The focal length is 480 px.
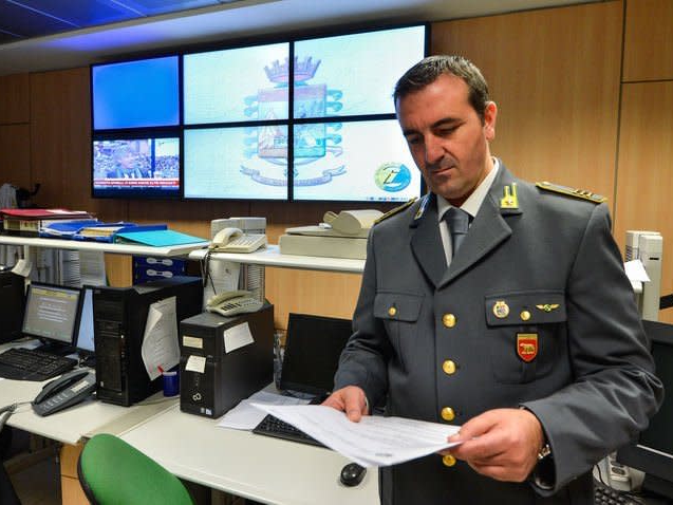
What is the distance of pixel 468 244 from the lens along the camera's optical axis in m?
0.89

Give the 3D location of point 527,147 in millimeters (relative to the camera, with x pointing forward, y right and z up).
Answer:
(2835, 1132, 622)

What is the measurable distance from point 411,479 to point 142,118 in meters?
3.46

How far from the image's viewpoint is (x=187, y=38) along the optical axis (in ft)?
11.3

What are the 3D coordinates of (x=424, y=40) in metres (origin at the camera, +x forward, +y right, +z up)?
(2.81, 0.51, 1.24)

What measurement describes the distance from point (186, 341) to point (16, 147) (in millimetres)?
3920

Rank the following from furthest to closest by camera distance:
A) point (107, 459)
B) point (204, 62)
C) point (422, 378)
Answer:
point (204, 62)
point (107, 459)
point (422, 378)

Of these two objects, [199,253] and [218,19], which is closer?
[199,253]

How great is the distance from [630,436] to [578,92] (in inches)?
96.9

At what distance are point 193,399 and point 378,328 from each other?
0.95 meters

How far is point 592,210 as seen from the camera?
857 millimetres

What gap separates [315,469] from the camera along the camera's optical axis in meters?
1.40

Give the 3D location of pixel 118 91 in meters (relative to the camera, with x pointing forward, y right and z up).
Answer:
(3.74, -1.66, 1.23)

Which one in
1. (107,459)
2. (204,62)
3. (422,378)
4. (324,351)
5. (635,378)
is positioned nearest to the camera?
(635,378)

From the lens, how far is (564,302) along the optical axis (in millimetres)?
835

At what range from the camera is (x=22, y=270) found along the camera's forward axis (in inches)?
104

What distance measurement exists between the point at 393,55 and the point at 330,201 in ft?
3.14

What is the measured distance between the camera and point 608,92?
2644 millimetres

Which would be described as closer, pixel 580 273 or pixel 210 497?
pixel 580 273

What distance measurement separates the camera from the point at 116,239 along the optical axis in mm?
2089

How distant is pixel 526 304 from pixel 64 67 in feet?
15.0

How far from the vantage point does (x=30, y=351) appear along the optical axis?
236 cm

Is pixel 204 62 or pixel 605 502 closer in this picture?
pixel 605 502
